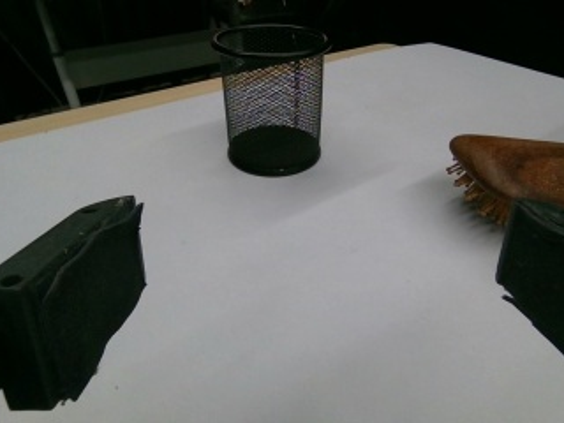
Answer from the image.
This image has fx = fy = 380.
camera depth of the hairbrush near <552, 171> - 23 cm
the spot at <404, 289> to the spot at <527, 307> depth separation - 14 cm
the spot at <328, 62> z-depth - 59 cm
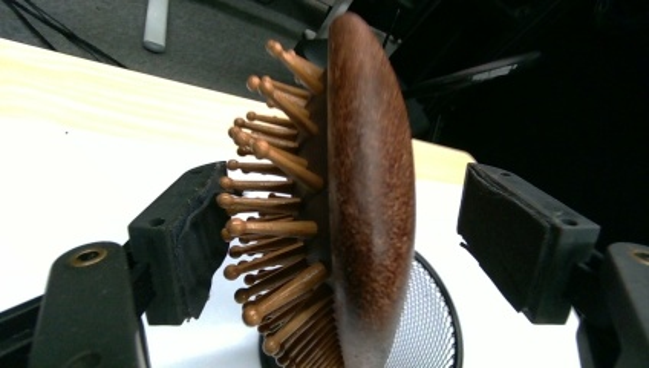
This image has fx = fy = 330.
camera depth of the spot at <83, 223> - 21 cm
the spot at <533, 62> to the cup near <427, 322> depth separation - 49 cm
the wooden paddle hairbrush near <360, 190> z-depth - 5 cm
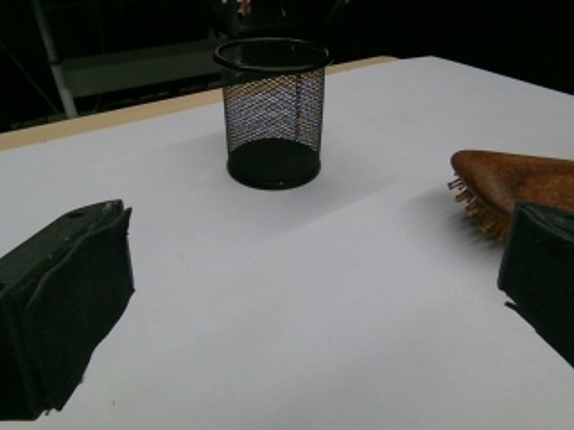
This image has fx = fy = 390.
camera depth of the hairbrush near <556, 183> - 24 cm
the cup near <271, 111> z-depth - 28 cm
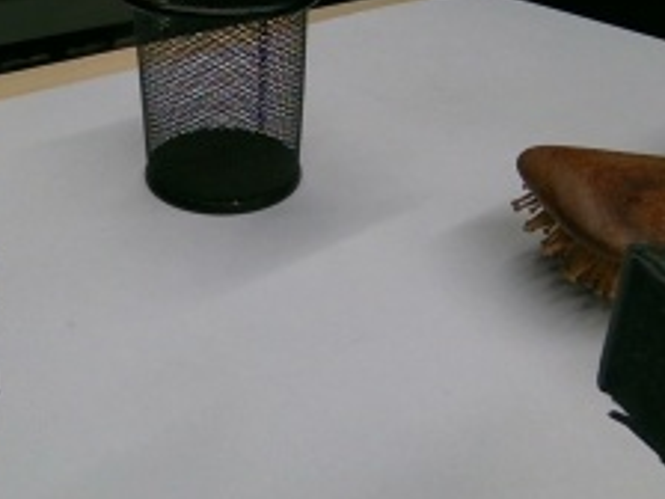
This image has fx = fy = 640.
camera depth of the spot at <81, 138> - 37 cm
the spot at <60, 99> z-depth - 41 cm
